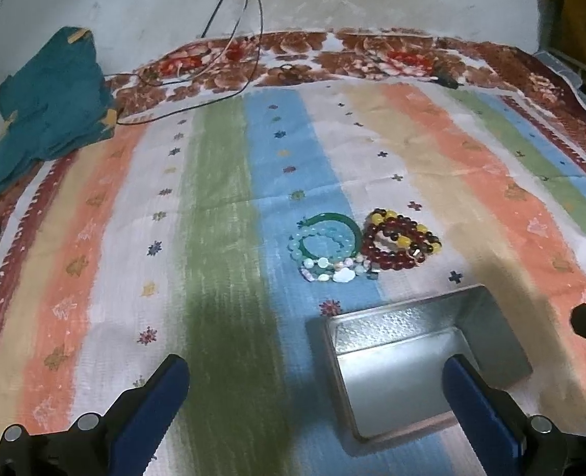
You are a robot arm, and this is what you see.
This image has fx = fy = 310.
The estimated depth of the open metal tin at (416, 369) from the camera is 24.0 cm.
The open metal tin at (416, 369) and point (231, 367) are 16.2 cm apart.
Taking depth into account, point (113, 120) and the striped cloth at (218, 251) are 58.1 cm apart.
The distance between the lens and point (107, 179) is 48.2 cm.
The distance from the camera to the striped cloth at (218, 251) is 35.1 cm.
